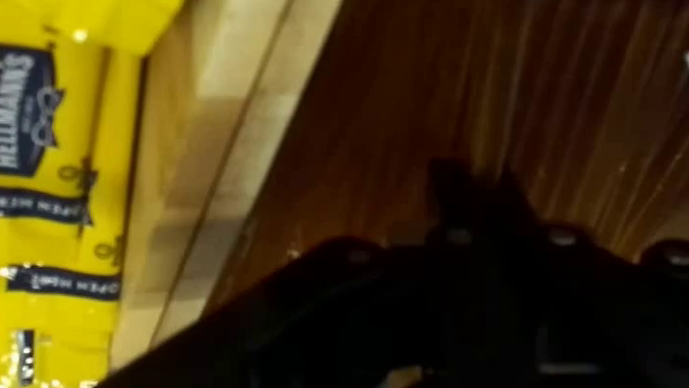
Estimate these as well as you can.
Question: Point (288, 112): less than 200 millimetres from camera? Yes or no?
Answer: Yes.

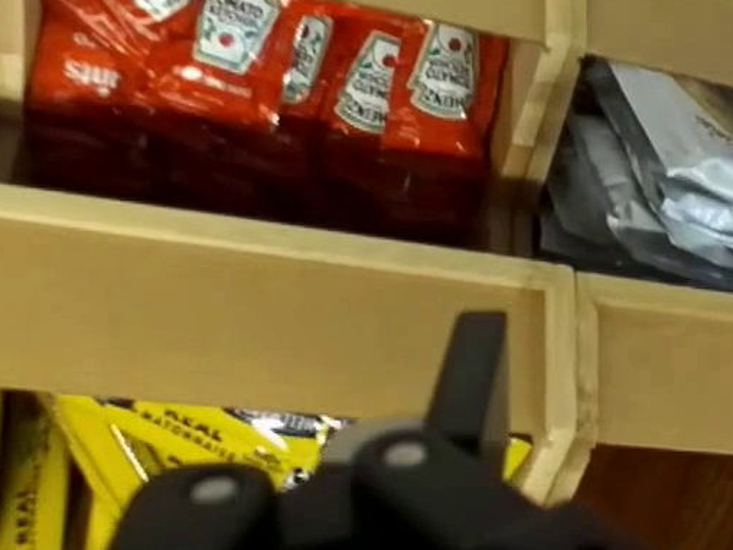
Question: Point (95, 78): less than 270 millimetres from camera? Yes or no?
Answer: No.

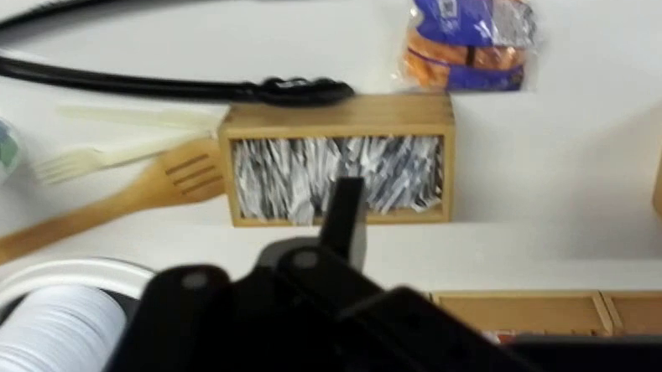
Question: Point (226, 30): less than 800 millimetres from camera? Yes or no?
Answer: Yes.

